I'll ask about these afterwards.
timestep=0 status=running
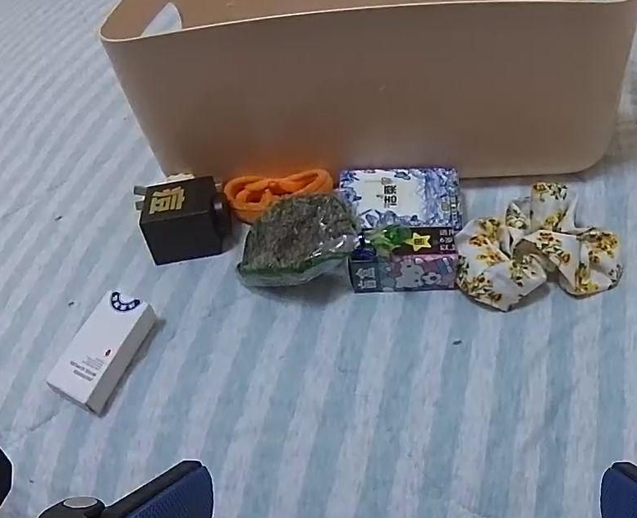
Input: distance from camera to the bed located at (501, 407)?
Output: 25.2 centimeters.
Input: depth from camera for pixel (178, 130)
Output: 33.9 centimeters.
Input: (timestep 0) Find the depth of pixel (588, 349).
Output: 26.4 centimeters.
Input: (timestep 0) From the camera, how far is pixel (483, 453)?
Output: 24.1 centimeters.
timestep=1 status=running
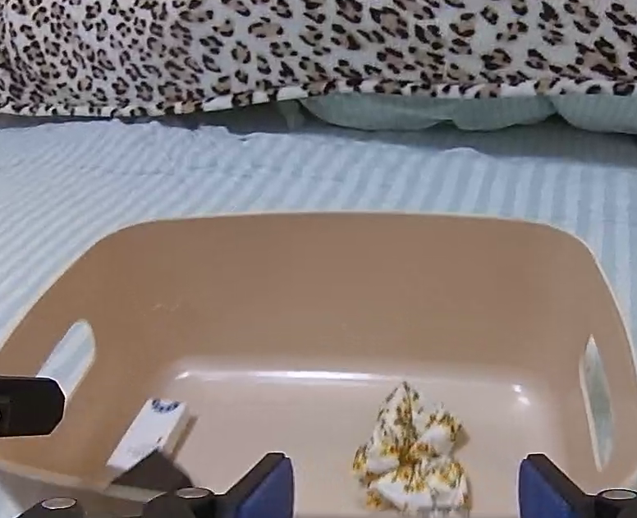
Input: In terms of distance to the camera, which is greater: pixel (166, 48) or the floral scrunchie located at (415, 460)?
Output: Pixel (166, 48).
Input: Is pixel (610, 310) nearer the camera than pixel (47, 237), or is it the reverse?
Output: Pixel (610, 310).
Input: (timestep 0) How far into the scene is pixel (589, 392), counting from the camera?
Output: 24.9 centimeters.
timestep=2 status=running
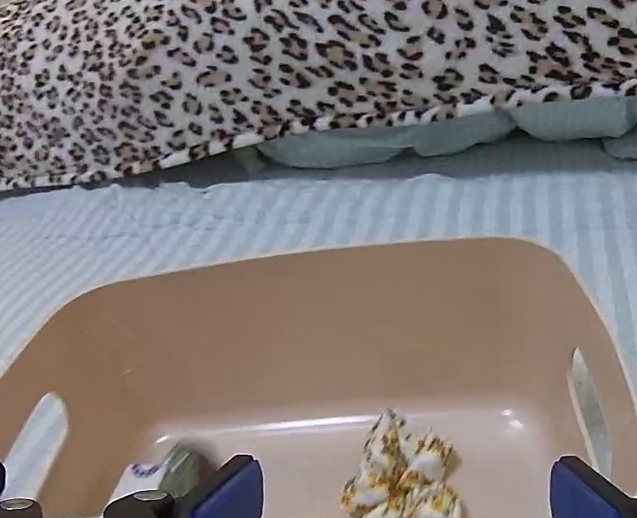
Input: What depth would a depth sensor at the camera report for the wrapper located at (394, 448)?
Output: 32.9 centimeters.
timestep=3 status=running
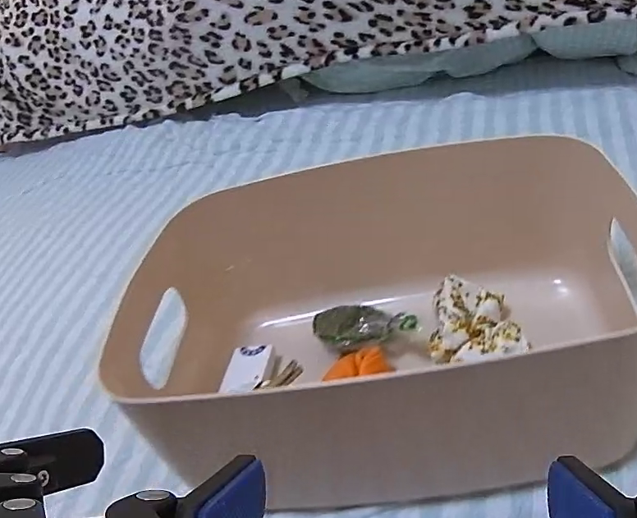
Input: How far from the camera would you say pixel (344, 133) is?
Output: 71.2 centimeters.
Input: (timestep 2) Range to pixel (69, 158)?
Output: 79.5 centimeters.
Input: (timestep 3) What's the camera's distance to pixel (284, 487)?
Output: 31.4 centimeters.
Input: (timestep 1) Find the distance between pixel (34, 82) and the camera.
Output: 84.8 centimeters.
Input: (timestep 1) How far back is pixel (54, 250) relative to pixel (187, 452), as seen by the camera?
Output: 20.7 centimeters.
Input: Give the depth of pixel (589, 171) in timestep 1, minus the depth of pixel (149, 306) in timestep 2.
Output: 24.0 centimeters.
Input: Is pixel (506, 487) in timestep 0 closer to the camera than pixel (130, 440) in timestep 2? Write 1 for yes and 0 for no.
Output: 1
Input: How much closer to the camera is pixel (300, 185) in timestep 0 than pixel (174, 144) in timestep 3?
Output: 44.7 centimeters.
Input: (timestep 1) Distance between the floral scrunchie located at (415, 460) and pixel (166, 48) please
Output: 62.0 centimeters.
